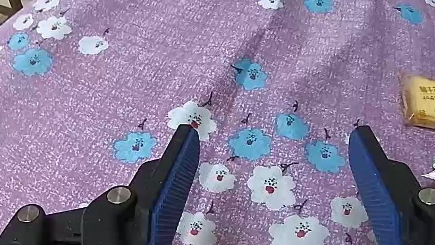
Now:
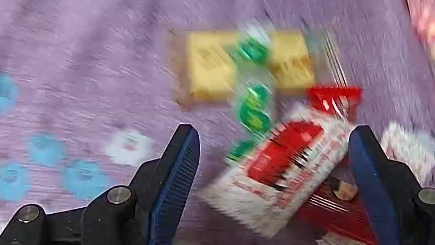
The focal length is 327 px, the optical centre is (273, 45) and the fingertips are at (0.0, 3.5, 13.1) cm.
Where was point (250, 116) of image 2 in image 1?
out of view
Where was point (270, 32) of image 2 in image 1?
out of view
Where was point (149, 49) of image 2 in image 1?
[379, 79]
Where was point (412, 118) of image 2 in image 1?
out of view
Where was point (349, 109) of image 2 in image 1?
out of view
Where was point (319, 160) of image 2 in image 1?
out of view
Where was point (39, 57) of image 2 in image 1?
[289, 60]
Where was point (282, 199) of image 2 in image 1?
out of view
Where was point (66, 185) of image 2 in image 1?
[305, 156]
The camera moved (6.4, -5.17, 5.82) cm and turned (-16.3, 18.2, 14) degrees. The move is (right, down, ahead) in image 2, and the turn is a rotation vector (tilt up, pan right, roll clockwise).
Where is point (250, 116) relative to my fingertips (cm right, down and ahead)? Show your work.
In image 1: out of view, so can't triangulate
Depth by eye: about 14.0 cm
Right of the camera = (x - centre x) * depth / focal length = (250 - 273) * 14.0 / 327 = -1.0 cm
Down from the camera = (y - centre y) * depth / focal length = (116 - 45) * 14.0 / 327 = 3.0 cm
Offset = (right, down, depth) - fingertips = (-1.0, 3.0, 14.0) - (0.0, 3.5, 13.1) = (-1.0, -0.5, 0.9) cm
Between the fingers? maybe
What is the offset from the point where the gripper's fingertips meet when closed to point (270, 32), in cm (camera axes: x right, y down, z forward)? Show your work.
In image 1: out of view, so can't triangulate
Depth by eye: about 17.9 cm
Right of the camera = (x - centre x) * depth / focal length = (270 - 273) * 17.9 / 327 = -0.2 cm
Down from the camera = (y - centre y) * depth / focal length = (32 - 45) * 17.9 / 327 = -0.7 cm
Offset = (right, down, depth) - fingertips = (-0.2, -0.7, 17.9) - (0.0, 3.5, 13.1) = (-0.2, -4.2, 4.8) cm
Between the fingers? no
